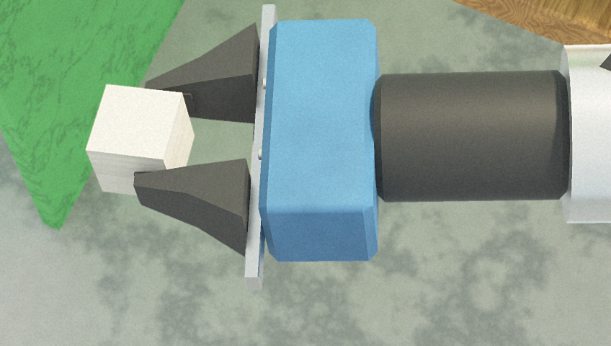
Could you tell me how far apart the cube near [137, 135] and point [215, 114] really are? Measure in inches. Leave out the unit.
1.8
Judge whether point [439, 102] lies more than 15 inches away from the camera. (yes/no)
Yes.
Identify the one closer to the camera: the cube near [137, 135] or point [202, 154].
cube near [137, 135]
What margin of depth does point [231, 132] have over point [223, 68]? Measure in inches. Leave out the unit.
42.2
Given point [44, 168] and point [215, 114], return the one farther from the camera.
point [44, 168]
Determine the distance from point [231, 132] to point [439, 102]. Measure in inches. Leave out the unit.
43.7
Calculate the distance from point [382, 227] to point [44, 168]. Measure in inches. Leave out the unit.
15.1
